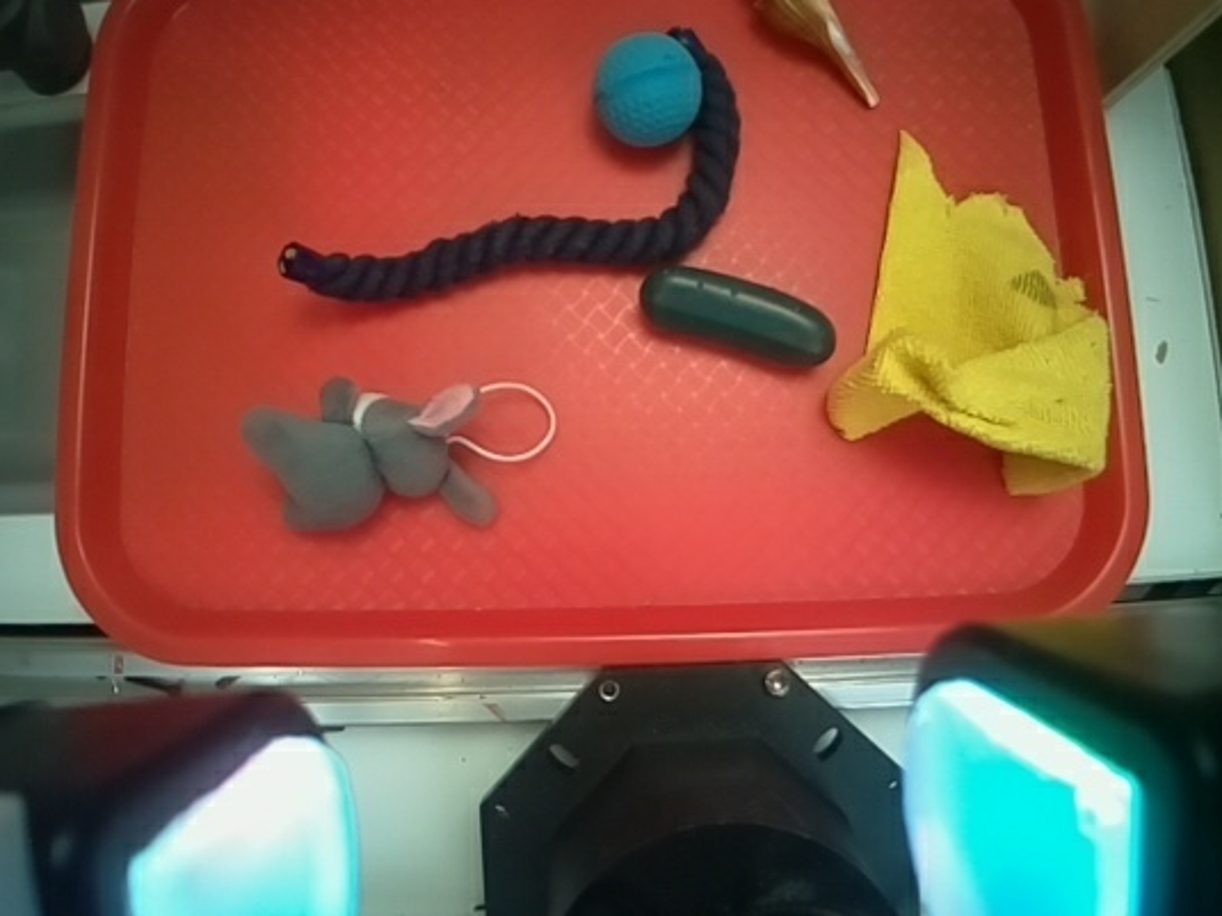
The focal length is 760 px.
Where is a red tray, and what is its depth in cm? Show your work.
Pixel: (624, 558)
Edge pixels: (70, 293), (1123, 278)
Span in the image = sqrt((1123 - 70)**2 + (293 - 278)**2) = 1053 px
Real span ~ 40.5 cm
Distance = focal length * real span / span in the image = 760 * 40.5 / 1053 = 29.2 cm
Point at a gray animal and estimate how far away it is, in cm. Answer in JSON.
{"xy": [362, 458], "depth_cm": 25.0}
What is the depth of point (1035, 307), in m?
0.28
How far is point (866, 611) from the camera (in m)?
0.28
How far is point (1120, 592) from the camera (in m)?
0.28
